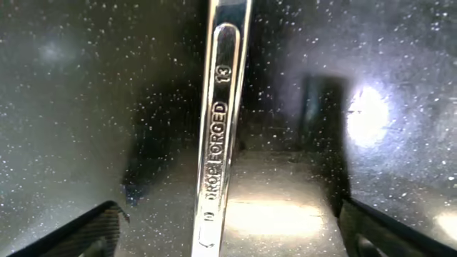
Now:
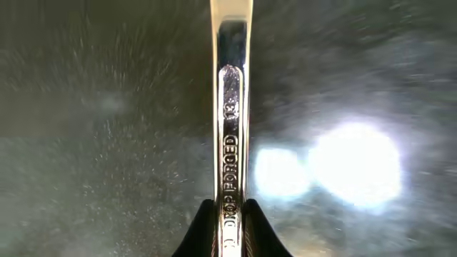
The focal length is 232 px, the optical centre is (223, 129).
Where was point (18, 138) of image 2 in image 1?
out of view
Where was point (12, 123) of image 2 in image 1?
out of view
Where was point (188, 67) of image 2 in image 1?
[170, 17]
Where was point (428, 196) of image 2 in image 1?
out of view
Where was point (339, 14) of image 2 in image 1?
out of view
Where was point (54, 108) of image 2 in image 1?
out of view
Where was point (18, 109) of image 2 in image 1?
out of view
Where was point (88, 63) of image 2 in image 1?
out of view
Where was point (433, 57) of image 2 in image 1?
out of view
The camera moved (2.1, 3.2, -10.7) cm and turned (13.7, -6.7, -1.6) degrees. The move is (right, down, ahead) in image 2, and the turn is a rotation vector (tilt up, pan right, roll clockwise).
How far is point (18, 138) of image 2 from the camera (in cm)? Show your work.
Match in image 1: out of view, so can't triangulate
Depth ≈ 23.1 cm
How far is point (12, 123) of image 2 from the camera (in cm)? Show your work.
Match in image 1: out of view, so can't triangulate
Depth ≈ 22.8 cm
